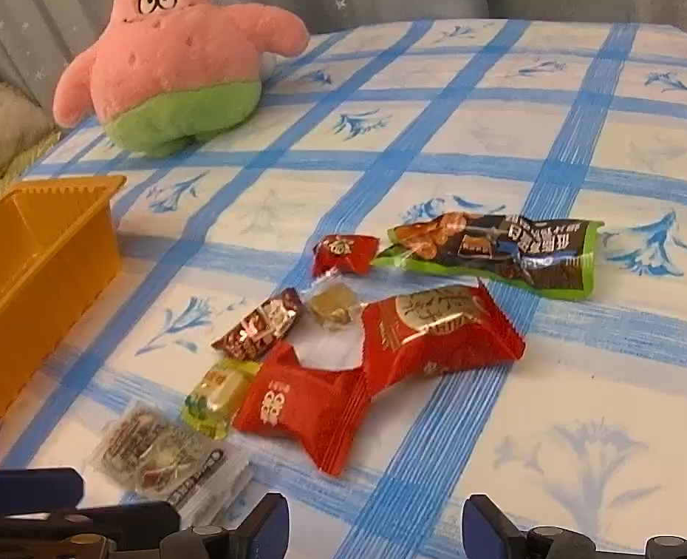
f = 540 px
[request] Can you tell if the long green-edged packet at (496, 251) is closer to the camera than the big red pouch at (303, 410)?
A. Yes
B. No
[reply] B
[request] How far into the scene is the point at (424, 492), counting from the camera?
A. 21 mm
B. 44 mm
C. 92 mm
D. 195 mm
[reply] D
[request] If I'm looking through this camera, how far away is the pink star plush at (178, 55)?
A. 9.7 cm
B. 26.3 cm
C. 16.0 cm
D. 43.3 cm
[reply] D
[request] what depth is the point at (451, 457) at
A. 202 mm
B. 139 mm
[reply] A
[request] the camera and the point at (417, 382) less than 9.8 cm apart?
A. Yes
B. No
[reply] B
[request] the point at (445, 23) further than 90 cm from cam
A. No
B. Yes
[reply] A
